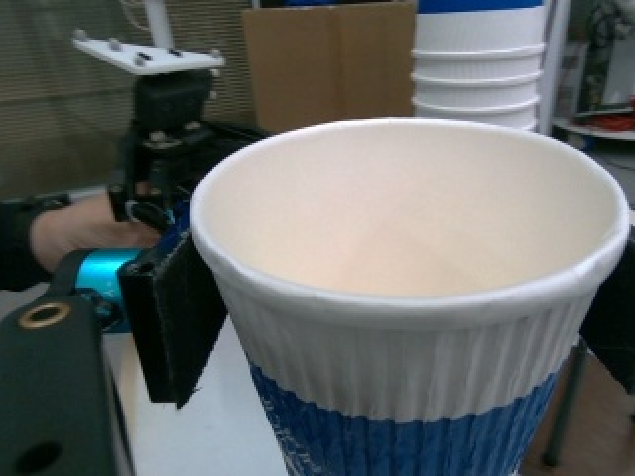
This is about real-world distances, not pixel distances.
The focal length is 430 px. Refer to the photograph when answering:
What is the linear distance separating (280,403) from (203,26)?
7.657 feet

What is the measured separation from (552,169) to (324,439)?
0.070 m

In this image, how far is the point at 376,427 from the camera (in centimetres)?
6.3

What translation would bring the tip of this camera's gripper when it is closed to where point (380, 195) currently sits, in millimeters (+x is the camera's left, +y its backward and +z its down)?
(2, -1, -17)

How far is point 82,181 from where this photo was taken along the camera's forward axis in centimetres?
246.0

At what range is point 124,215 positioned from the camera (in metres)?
0.264

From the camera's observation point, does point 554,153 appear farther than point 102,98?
No

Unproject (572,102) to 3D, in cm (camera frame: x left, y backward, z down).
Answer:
(-164.1, -263.0, -87.7)

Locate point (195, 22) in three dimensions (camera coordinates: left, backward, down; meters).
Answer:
(0.571, -2.080, -1.016)

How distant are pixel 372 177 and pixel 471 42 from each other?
169 mm

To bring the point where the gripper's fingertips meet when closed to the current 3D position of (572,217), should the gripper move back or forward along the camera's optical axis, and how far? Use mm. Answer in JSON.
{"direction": "back", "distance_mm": 29}

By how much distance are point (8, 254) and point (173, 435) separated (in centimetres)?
20.1

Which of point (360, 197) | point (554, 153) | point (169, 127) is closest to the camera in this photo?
point (554, 153)

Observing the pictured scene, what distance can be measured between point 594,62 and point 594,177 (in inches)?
132.34

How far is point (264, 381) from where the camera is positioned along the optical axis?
0.073 meters

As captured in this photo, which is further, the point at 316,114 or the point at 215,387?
the point at 316,114

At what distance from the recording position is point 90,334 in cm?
6.4

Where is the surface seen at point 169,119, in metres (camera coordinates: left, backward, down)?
(0.098, -0.297, -0.079)

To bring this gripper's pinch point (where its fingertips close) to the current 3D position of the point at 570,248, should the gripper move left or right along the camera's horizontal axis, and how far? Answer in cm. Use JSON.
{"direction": "right", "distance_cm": 3.1}

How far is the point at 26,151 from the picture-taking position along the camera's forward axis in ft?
7.431

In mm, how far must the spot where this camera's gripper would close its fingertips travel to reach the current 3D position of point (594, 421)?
212

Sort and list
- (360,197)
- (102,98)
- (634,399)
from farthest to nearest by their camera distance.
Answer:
(102,98), (634,399), (360,197)

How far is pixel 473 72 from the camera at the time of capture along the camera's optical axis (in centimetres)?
23.5

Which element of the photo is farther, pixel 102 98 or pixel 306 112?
pixel 102 98

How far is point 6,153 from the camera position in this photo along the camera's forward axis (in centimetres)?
222.3

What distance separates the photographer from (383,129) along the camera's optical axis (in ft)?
0.355

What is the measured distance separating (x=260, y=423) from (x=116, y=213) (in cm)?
15.7
